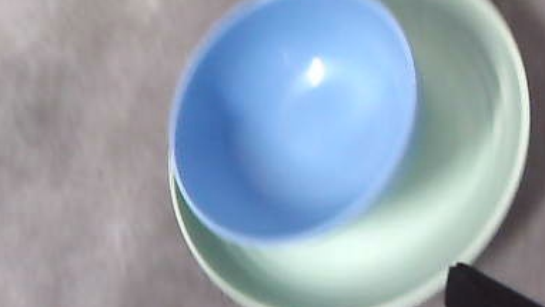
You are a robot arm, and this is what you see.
> Check the distance from my fingertips to the green plate at (361,274). (Unit: centimetres) A rough figure will do.
22
> How far in front of the tool tip does the bowl at (291,117) sit along the tool axis, ignoring sideways offset? (Unit: centimetres) A rough figure will do.
24
> Tell me the sideways distance I'd have to cover to line up with the bowl at (291,117). (Unit: centimetres) A rough figure will do.
5 right
